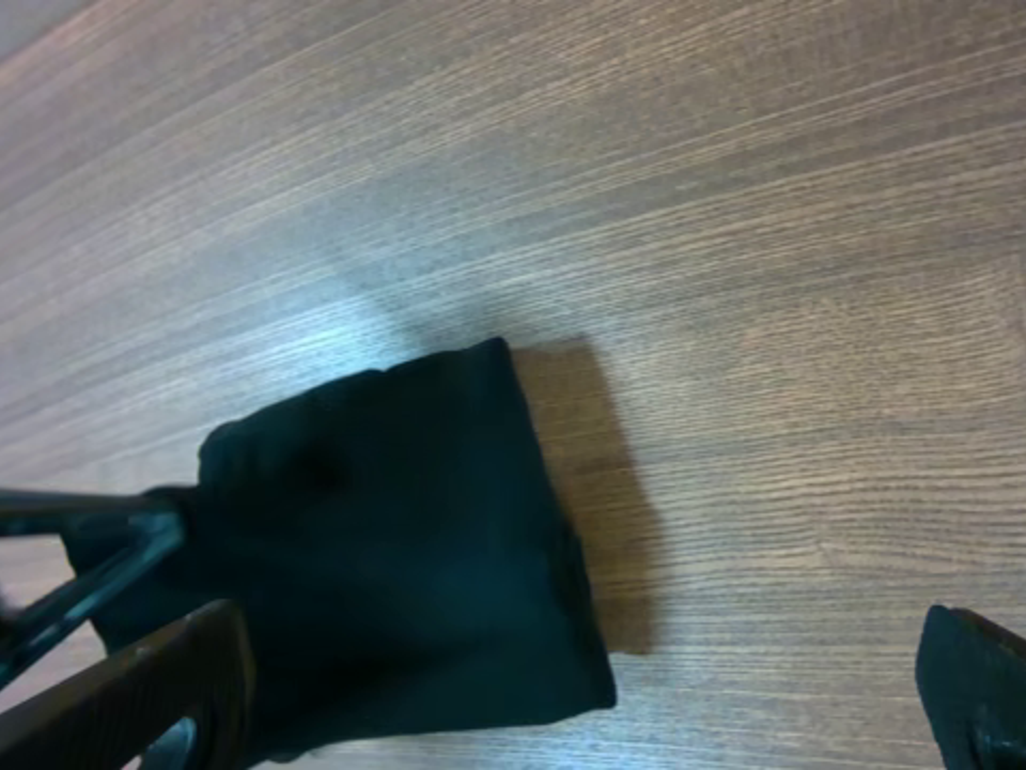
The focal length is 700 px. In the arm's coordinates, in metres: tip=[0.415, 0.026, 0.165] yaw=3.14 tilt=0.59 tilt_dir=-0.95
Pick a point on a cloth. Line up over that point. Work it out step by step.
Cloth: at (381, 535)
Going straight down, the gripper lands at: (771, 495)
Error right in the image ≈ -0.136 m
Error up in the image ≈ -0.016 m
Image right, in the arm's axes = (cos(yaw), sin(yaw)) = (cos(3.14), sin(3.14)) = (-1.000, 0.002)
Image up, in the arm's axes = (-sin(yaw), cos(yaw)) = (-0.002, -1.000)
Move = error right × image right + error up × image up = -0.136 × (-1.000, 0.002) + (-0.016) × (-0.002, -1.000) = (0.136, 0.016) m
Target = tip + move = (0.415, 0.026) + (0.136, 0.016) = (0.551, 0.042) m
Length of the move = √(0.136² + 0.016²) = 0.137 m
Lined up already (within 0.02 m)? 0.137 ≥ 0.02, so no
